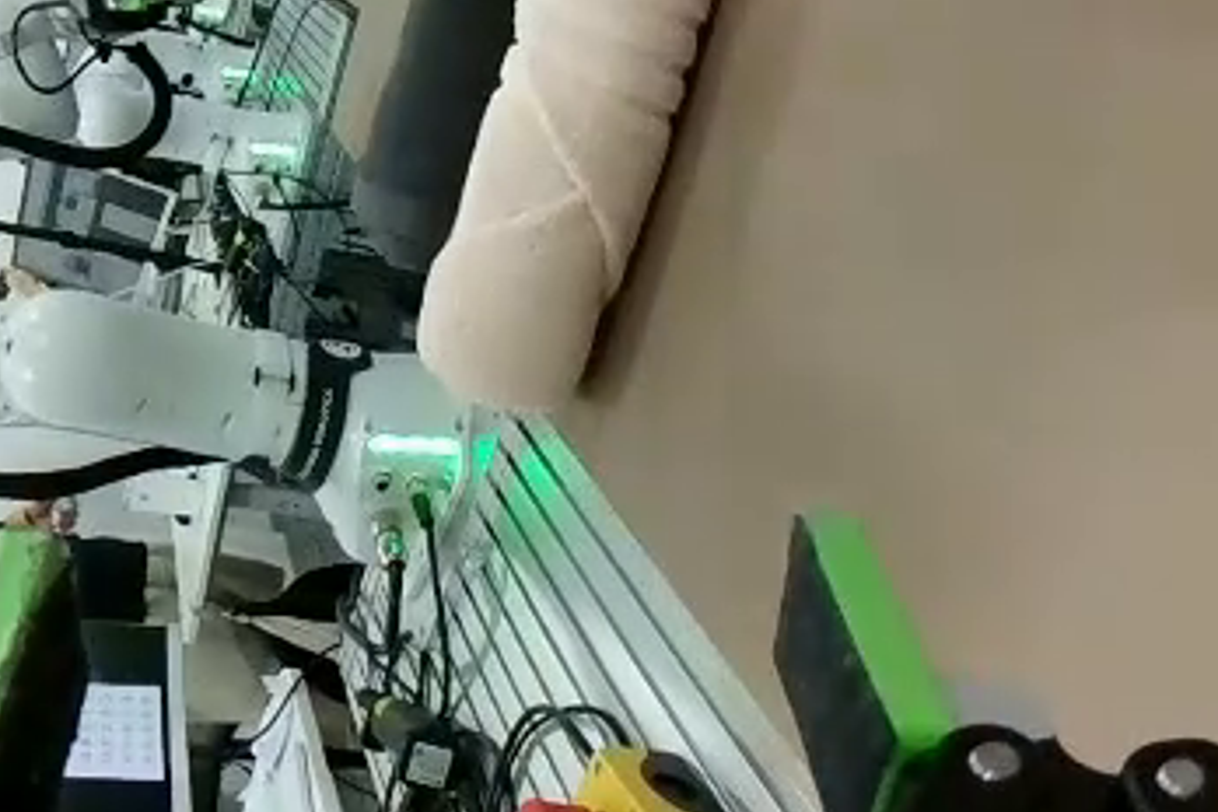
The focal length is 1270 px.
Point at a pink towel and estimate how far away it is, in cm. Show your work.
Pixel: (582, 138)
Edges: (480, 123), (657, 179)
Size in pixels = sqrt((657 - 480)^2 + (179 - 123)^2) = 186 px
Real size: about 7.8 cm
Distance from the camera = focal length * real size / size in pixels = 1270 * 7.8 / 186 = 53.3 cm
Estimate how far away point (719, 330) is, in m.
0.46
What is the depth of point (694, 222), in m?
0.49
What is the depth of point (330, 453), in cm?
105.1
